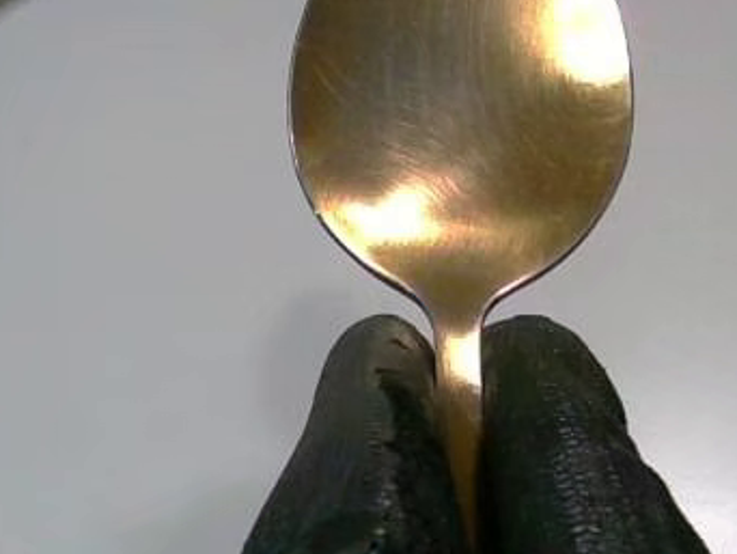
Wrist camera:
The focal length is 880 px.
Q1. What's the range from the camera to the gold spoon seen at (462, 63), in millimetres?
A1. Close to 113 millimetres.

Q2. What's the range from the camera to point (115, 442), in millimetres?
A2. Close to 277 millimetres.

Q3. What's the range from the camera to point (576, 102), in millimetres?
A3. Close to 112 millimetres.

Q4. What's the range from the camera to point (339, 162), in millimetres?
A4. Close to 115 millimetres.

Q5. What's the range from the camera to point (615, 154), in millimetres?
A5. Close to 110 millimetres.

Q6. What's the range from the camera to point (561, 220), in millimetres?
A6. Close to 110 millimetres.

